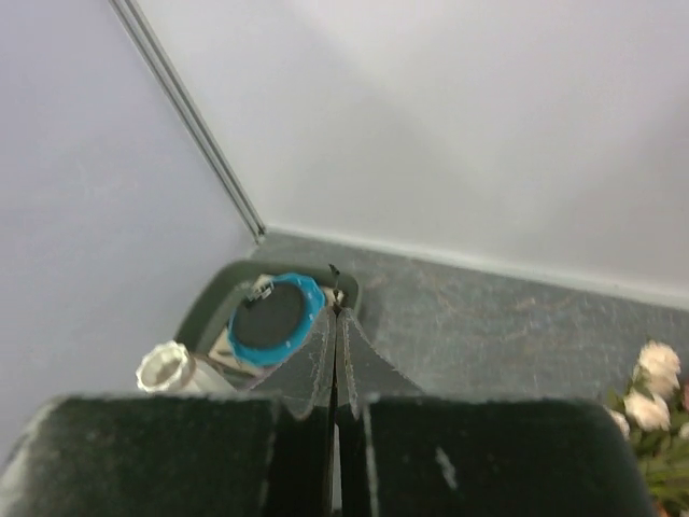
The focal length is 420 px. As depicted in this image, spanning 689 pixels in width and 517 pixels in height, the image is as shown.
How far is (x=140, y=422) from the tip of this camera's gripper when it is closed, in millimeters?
117

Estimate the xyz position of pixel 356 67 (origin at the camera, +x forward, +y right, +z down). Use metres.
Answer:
(0.621, 0.021, -0.285)

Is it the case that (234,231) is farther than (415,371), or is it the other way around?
(234,231)

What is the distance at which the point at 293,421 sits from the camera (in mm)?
41

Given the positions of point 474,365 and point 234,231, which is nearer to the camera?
point 474,365

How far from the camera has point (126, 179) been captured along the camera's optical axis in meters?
0.784

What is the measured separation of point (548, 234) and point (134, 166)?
752mm

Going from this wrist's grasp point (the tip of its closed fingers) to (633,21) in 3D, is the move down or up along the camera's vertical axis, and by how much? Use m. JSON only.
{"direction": "up", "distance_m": 0.268}

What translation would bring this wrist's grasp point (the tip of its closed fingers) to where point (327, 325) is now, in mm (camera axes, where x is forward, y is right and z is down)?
(-27, -2, -2)

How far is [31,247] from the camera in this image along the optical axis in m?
0.671

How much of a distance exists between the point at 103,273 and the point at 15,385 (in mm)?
225

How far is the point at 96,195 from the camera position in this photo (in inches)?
29.27

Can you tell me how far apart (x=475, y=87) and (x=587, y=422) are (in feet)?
1.975

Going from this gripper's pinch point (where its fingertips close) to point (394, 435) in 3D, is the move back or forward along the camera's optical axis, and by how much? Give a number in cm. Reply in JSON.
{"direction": "back", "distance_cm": 11.7}

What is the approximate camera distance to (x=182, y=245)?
917 mm

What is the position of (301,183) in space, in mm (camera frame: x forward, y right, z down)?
(887, -85, -160)

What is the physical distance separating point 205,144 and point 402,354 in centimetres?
59.8

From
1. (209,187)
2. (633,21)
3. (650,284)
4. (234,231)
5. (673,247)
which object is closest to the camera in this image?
(633,21)

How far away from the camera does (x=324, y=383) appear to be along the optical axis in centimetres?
8.2

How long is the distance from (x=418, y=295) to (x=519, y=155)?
1.001 feet

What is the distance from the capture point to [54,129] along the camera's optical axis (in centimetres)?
66.8

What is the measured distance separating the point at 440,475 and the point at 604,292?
0.776 m

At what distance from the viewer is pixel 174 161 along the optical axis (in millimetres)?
865

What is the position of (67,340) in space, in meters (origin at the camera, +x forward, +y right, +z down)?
(0.744, -0.492, 0.145)

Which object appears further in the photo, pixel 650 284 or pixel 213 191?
pixel 213 191

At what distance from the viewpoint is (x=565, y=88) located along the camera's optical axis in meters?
0.508

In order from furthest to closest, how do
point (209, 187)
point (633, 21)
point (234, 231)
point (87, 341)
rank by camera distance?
point (234, 231), point (209, 187), point (87, 341), point (633, 21)
